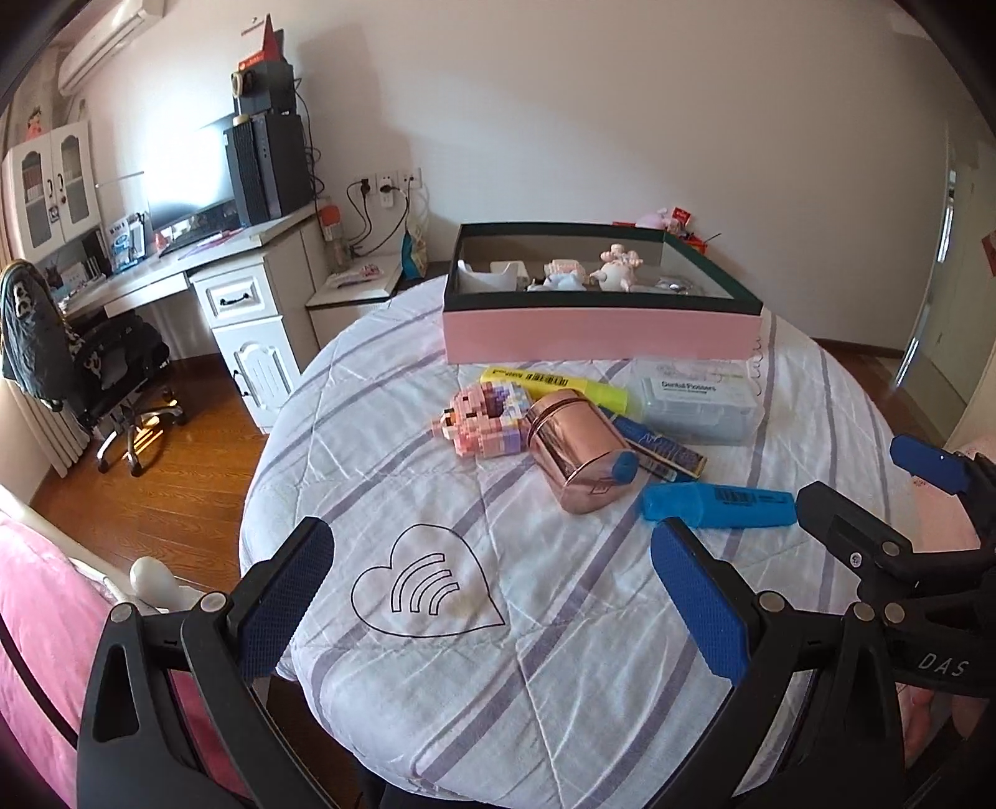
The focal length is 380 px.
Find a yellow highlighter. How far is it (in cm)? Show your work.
Pixel: (537, 383)
Endpoints: (482, 375), (627, 400)
Apparent span = √((627 − 482)² + (400 − 375)²) = 147 px
Actual span ≈ 10.3 cm
Depth = focal length × actual span / apparent span = 380 × 10.3 / 147 = 26.6 cm
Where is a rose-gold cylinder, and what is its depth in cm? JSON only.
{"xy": [589, 467], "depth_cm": 17.3}
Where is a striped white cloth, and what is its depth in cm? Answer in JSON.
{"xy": [496, 647], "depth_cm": 13.8}
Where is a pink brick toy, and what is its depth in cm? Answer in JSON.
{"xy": [482, 419], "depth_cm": 22.2}
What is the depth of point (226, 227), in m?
1.050
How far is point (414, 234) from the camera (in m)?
1.216
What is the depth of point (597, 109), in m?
1.053
